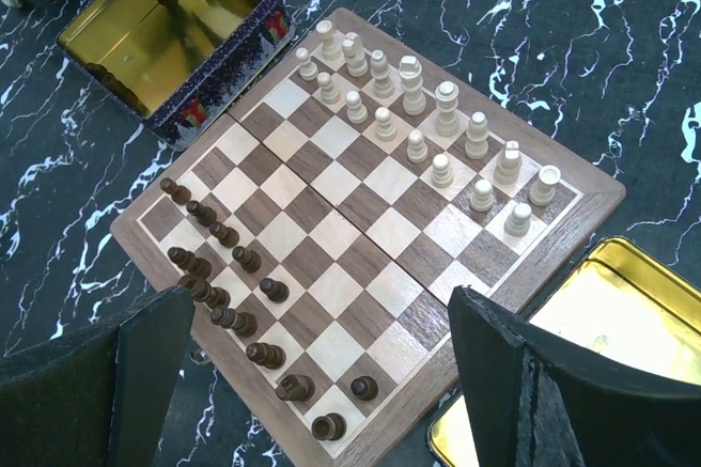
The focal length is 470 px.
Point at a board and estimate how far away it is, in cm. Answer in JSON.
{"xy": [370, 238], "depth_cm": 33.6}
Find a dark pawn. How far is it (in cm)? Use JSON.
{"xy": [266, 355], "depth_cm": 29.5}
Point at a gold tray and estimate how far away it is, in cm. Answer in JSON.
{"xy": [622, 308], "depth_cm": 30.2}
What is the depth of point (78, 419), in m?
0.084
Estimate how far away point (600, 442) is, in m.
0.064
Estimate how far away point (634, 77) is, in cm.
35.8
